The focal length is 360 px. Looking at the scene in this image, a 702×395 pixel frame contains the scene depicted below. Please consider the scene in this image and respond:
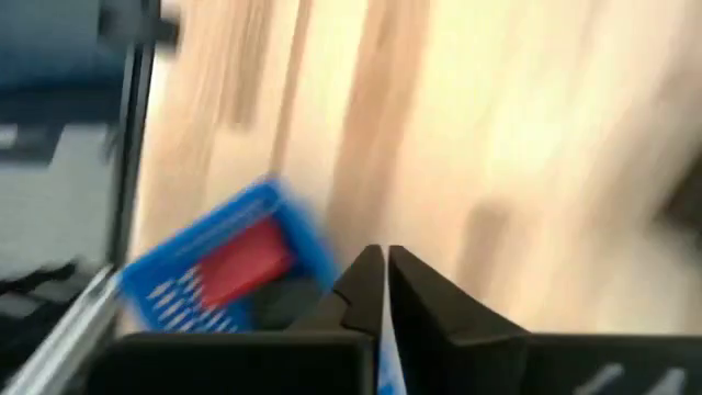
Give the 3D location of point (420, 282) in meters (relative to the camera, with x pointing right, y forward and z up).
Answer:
(0.015, 0.079, -0.019)

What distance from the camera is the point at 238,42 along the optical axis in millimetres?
235

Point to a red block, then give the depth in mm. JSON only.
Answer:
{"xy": [239, 267], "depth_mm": 223}

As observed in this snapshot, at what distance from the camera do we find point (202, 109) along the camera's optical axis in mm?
243

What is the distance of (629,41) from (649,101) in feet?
0.119

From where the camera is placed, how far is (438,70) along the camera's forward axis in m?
0.218

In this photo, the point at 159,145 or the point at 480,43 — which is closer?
the point at 480,43

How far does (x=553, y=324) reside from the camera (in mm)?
222

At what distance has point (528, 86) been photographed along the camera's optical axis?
0.211 m

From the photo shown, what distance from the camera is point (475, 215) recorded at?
22.3 centimetres

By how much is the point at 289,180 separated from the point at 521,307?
170 millimetres

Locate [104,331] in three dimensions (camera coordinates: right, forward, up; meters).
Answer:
(-0.179, 0.257, -0.097)

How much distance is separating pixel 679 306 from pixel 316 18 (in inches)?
11.08

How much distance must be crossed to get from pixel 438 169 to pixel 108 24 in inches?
9.53

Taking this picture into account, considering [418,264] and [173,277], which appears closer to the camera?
[418,264]

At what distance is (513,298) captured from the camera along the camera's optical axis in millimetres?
224

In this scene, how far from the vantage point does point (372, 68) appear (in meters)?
0.224

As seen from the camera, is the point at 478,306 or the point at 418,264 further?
the point at 418,264
